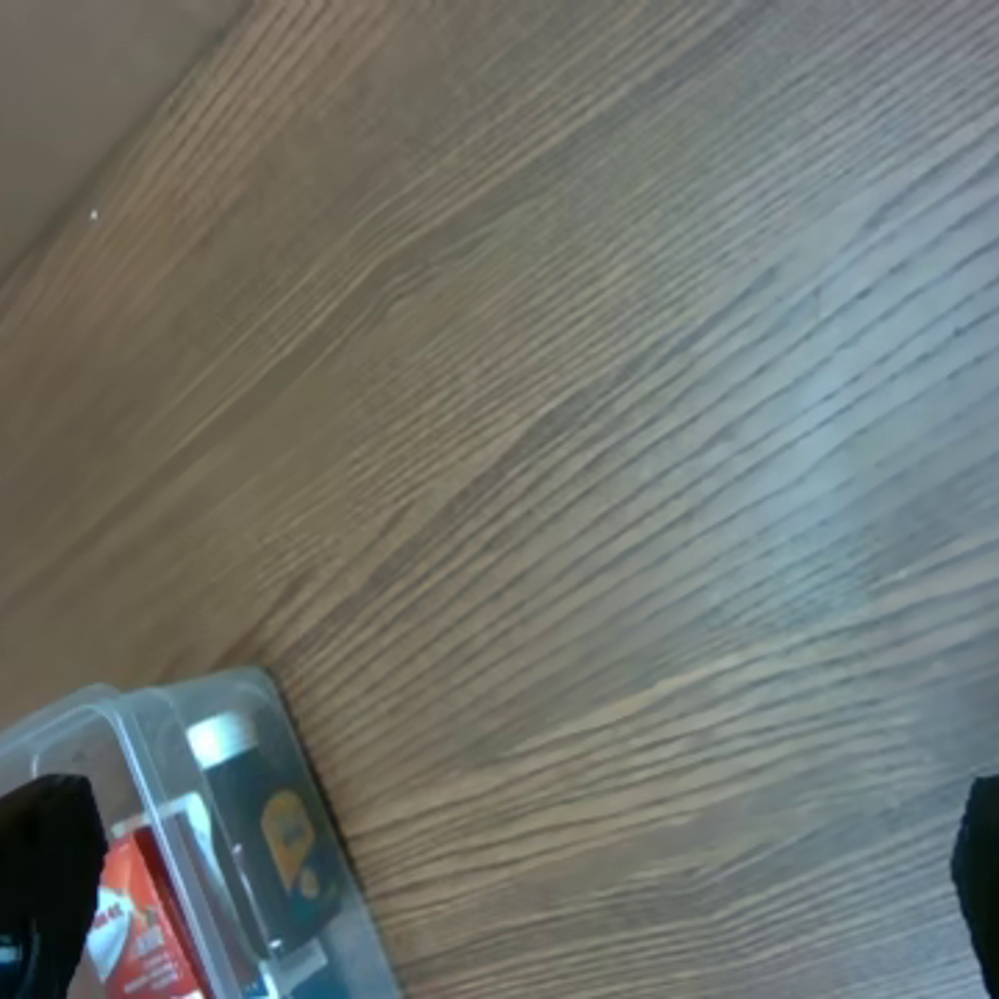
**Question:** Fingertips to the container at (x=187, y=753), what's the distance?
**Answer:** 0.347 meters

